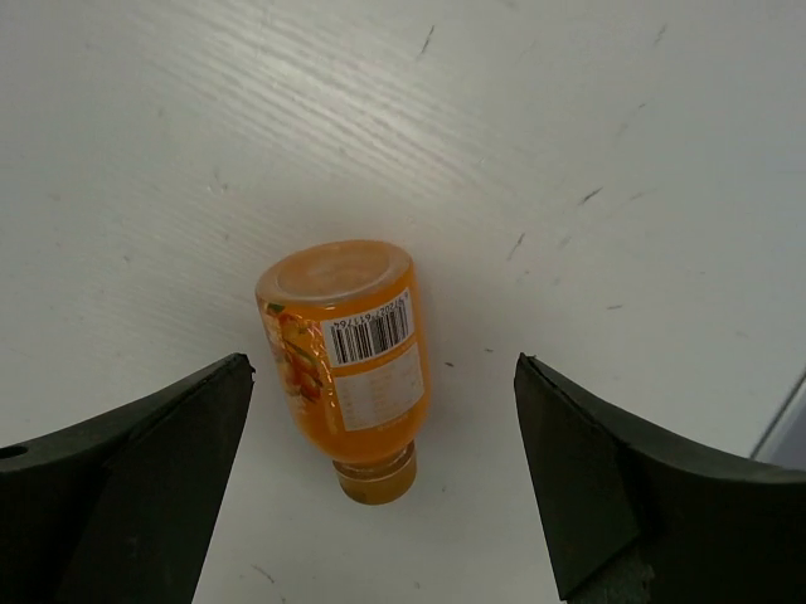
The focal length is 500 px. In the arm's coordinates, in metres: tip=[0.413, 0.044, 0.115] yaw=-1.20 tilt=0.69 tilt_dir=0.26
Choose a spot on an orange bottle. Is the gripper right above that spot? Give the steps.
Orange bottle: pixel (336, 302)
Going straight down, the gripper lands at: (378, 340)
Error right in the image ≈ -0.015 m
Error up in the image ≈ 0.013 m
Image right, in the arm's axes = (cos(yaw), sin(yaw)) = (cos(-1.20), sin(-1.20)) = (0.362, -0.932)
Image up, in the arm's axes = (-sin(yaw), cos(yaw)) = (0.932, 0.362)
Move = error right · image right + error up · image up = -0.015 · (0.362, -0.932) + 0.013 · (0.932, 0.362) = (0.007, 0.019) m
Target = tip + move = (0.413, 0.044) + (0.007, 0.019) = (0.420, 0.063) m
Length of the move = √(0.007² + 0.019²) = 0.02025 m
Lined up (within 0.02 m)? 0.02025 ≥ 0.02, so no
